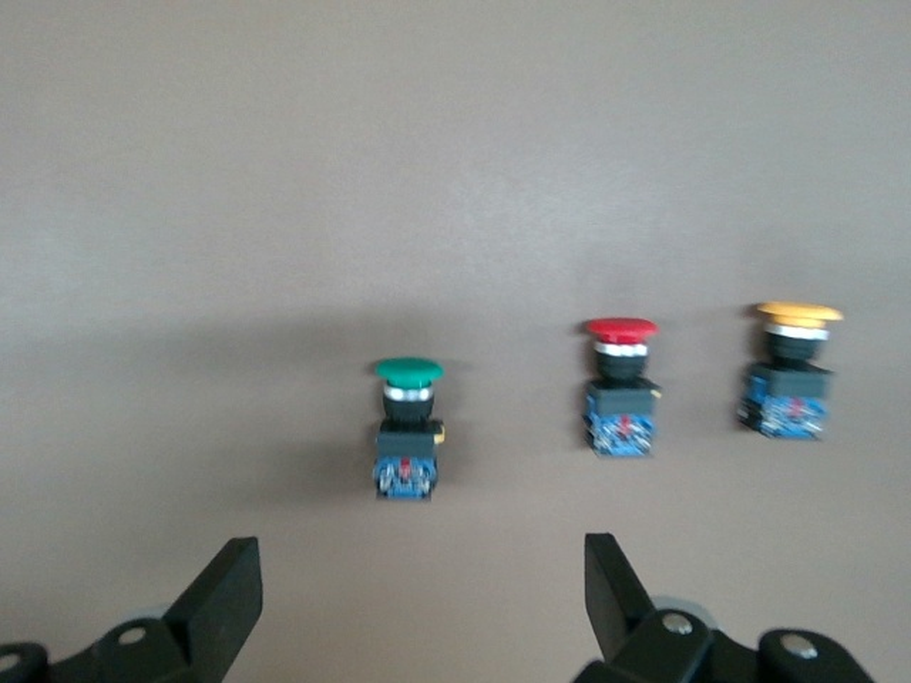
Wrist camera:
- Locate the red button with one point.
- 621,401
- Point to a green button.
- 409,447
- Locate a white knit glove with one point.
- no white knit glove visible
